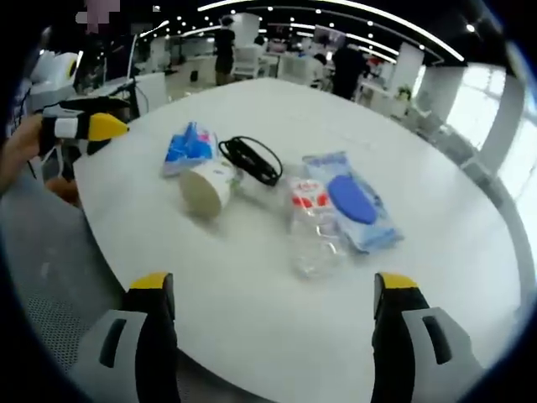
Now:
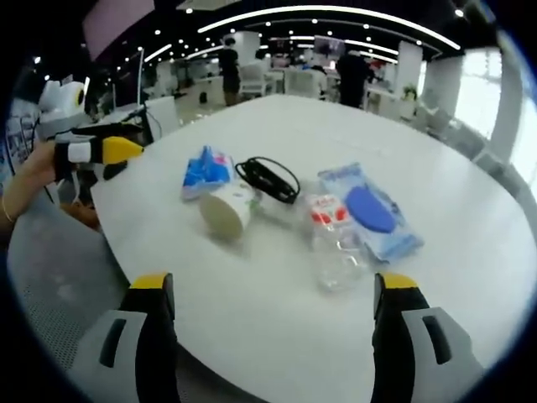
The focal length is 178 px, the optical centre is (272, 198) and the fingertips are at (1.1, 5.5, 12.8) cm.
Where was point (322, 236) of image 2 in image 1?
[302, 220]
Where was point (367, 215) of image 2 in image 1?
[349, 204]
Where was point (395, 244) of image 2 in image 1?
[376, 236]
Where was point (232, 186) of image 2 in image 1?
[214, 163]
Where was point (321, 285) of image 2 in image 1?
[298, 271]
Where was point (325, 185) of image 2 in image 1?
[308, 170]
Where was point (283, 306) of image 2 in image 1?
[258, 289]
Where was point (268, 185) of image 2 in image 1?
[250, 165]
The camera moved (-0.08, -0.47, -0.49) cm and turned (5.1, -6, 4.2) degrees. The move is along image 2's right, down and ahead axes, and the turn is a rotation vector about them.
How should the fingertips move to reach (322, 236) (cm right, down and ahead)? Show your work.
In image 1: (302, 220)
Lens distortion: small
Corrected for the turn = (302, 220) rotated by (-5.1, 6, -4.2) degrees = (324, 234)
Disparity in x = 324 − 322 = 2 px, too small to triangulate
Depth by eye ≈ 22.0 cm
Right of the camera ≈ 6.5 cm
Down from the camera ≈ 5.0 cm
Offset = (right, down, depth) − fingertips = (6.5, 5.0, 22.0) − (1.1, 5.5, 12.8) = (5.4, -0.5, 9.2) cm
Between the fingers? no
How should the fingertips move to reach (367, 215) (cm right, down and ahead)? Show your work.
In image 1: (349, 204)
Lens distortion: small
Corrected for the turn = (349, 204) rotated by (-5.1, 6, -4.2) degrees = (374, 214)
Disparity in x = 374 − 367 = 7 px, too small to triangulate
Depth by eye ≈ 25.5 cm
Right of the camera ≈ 15.1 cm
Down from the camera ≈ 2.8 cm
Offset = (right, down, depth) − fingertips = (15.1, 2.8, 25.5) − (1.1, 5.5, 12.8) = (14.0, -2.7, 12.7) cm
Between the fingers? no
